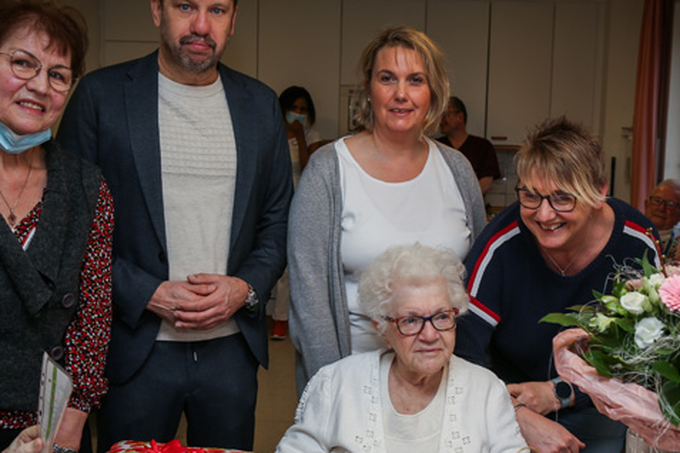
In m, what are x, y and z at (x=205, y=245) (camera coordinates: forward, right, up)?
(2.15, -0.34, -0.05)

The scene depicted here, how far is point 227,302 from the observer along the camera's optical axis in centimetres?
207

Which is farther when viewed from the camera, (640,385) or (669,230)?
(669,230)

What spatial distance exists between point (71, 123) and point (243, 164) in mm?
433

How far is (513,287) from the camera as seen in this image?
2094mm

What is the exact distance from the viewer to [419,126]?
7.52 ft

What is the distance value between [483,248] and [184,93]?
86 cm

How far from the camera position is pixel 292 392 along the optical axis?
5.15m

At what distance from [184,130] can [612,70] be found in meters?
5.63

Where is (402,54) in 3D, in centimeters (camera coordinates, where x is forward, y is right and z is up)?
(225, 17, 46)

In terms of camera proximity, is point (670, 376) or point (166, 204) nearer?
point (670, 376)

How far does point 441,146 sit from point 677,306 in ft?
4.16

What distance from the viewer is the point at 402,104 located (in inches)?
88.2

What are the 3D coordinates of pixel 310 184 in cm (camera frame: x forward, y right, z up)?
(222, -8, 11)

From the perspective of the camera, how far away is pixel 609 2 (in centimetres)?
706

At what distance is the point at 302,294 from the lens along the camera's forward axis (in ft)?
7.13

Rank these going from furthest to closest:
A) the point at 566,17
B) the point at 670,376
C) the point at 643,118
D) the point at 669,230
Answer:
the point at 566,17
the point at 643,118
the point at 669,230
the point at 670,376

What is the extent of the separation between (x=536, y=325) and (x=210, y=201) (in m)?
0.88

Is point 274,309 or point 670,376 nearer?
point 670,376

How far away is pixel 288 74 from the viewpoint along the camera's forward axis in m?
7.65

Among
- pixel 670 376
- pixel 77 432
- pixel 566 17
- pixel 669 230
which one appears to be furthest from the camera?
pixel 566 17

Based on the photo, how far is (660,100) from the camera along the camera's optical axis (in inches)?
242

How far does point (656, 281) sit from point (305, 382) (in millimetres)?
1165
